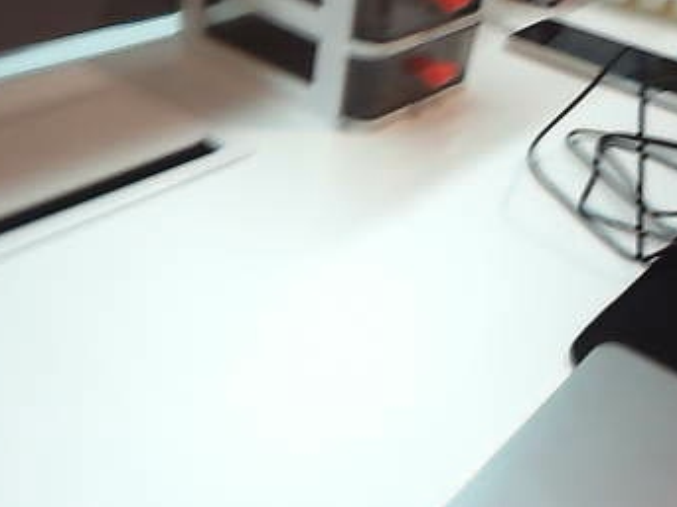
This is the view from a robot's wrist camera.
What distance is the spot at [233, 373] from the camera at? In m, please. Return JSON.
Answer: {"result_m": 0.352}
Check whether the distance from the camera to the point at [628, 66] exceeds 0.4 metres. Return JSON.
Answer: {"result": true}
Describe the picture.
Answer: A blurry view of a white tabletop with a small drawer unit at the back, a tangled dark cable on the right, and a grey flat object in the lower right corner.
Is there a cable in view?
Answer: Yes, there is a dark cable on the right.
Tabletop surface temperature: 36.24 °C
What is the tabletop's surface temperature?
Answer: 36.24 °C
